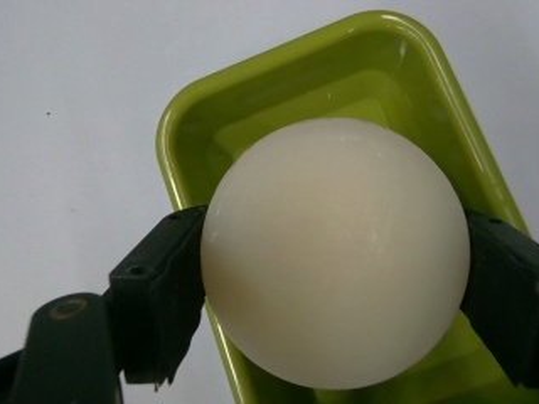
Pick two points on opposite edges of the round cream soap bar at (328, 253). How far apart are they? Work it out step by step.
Physical size ≈ 5.4 cm
Edges: (202, 253), (469, 253)
Size in the image = 469 − 202 = 267 px
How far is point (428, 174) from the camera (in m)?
0.072
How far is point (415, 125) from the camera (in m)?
0.123
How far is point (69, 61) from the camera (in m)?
0.167
